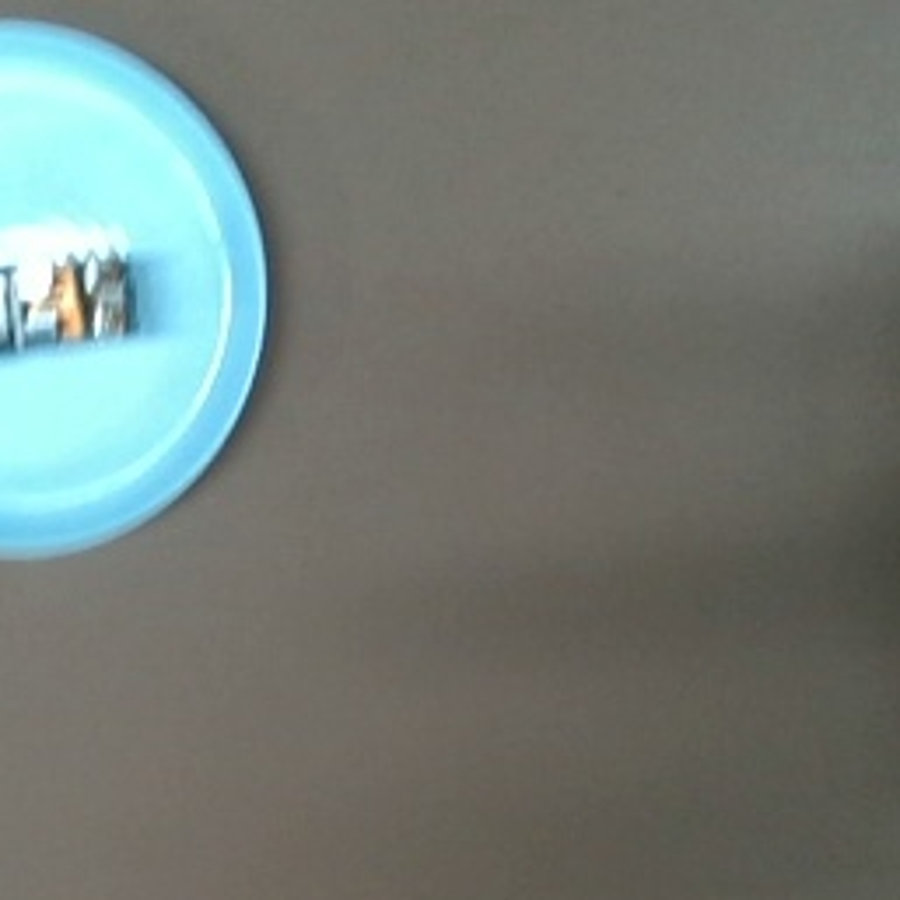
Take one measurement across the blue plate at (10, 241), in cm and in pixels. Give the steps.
Physical size ≈ 18.9 cm
Endpoints: (10, 22), (10, 555)
Size in pixels = 555 - 22 = 533 px
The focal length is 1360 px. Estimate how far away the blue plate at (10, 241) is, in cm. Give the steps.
Distance from the camera = focal length · physical size / size in pixels = 1360 · 18.9 / 533 = 48.2 cm
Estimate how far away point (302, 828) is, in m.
0.543
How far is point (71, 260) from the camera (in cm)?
48.7
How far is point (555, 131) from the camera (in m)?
0.486
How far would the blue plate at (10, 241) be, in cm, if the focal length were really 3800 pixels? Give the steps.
Distance from the camera = focal length · physical size / size in pixels = 3800 · 18.9 / 533 = 134.7 cm
